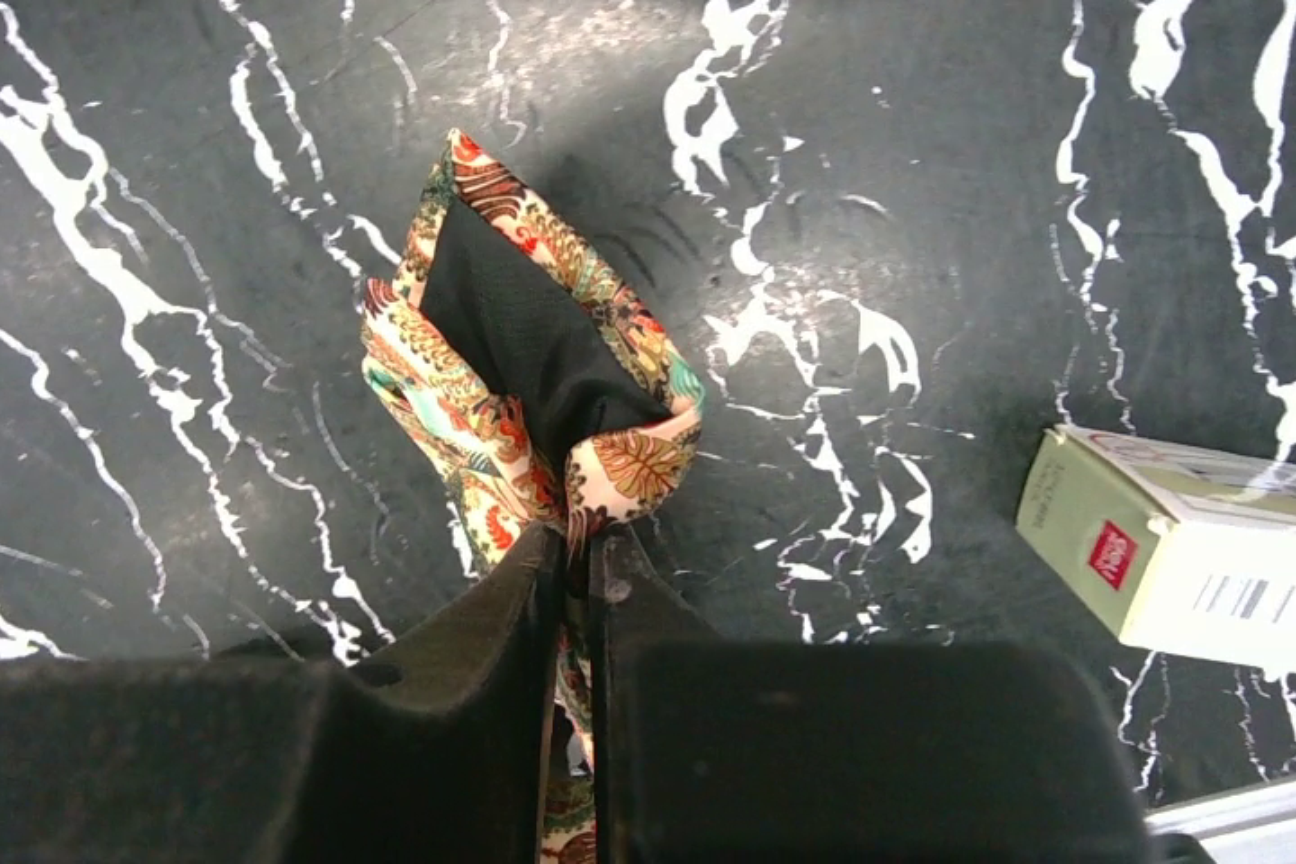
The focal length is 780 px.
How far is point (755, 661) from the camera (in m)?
0.034
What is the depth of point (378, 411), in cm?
21.1
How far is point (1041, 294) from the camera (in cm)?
19.9
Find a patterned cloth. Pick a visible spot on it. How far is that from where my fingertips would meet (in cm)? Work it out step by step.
Where the fingertips would meet: at (575, 532), depth ≈ 14.9 cm
Patterned cloth: at (459, 418), depth ≈ 13.3 cm
Forward = object depth − fingertip depth = 13.3 − 14.9 = -1.6 cm
Right of the fingertips ≈ -1.9 cm
Down from the fingertips ≈ -2.1 cm
Total distance = √(forward² + right² + down²) = √((-1.6)² + (-1.9)² + (-2.1)²) = 3.3 cm
